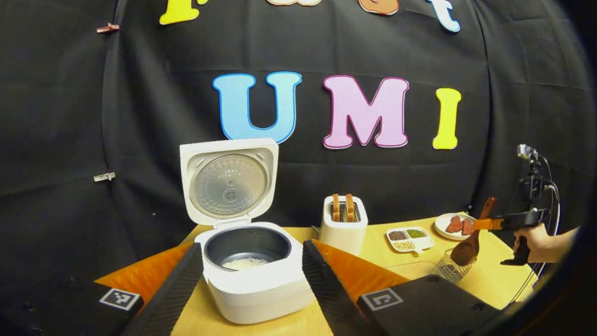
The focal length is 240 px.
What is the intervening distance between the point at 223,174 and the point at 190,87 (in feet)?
1.589

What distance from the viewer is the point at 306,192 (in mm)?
912

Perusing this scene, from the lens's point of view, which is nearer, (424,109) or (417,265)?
(417,265)

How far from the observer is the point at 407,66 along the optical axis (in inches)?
30.88

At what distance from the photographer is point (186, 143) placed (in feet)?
2.674

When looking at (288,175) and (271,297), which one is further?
(288,175)

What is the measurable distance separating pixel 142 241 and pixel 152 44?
40.75 inches

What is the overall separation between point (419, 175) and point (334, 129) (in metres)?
0.423

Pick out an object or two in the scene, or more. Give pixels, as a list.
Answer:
- wire chopstick holder (451, 269)

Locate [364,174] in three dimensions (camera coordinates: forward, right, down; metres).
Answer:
(0.881, 0.258, 0.035)

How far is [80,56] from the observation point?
49.5cm

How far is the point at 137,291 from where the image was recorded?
0.072 m

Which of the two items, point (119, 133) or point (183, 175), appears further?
point (119, 133)

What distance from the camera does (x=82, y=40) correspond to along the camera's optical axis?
0.473 meters

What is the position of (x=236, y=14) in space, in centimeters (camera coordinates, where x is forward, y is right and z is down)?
(69.3, -21.0, -67.3)

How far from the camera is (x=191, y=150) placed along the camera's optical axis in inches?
18.08

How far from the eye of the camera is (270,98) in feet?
2.647

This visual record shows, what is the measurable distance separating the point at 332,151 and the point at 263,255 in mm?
491
